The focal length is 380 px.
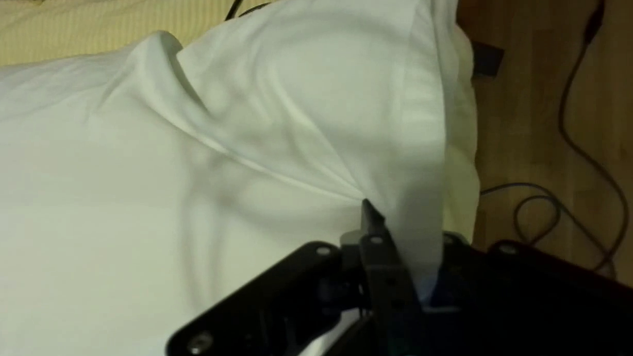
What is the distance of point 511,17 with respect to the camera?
1146mm

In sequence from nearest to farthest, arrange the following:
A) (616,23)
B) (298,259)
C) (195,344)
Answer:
(195,344) < (298,259) < (616,23)

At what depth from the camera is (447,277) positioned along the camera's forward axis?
107mm

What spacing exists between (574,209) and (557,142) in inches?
8.19

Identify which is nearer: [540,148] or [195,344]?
[195,344]

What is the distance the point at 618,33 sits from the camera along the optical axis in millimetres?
1074

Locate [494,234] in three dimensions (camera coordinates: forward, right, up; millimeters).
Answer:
(1187, 563, -178)

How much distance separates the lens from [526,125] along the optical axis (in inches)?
45.44

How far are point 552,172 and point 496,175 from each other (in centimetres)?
15.9

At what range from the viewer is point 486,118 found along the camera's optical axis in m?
1.182

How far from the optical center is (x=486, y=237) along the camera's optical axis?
119.3cm

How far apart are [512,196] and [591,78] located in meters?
0.410

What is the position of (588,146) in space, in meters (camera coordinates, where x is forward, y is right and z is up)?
(1.112, 0.811, 0.095)

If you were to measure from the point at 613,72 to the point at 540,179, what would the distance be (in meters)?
0.364

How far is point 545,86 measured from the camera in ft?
3.729

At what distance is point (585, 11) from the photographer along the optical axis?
3.589 feet

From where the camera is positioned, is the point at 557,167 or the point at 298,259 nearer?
the point at 298,259

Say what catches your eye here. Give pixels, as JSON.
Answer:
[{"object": "pillow", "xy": [121, 208]}]
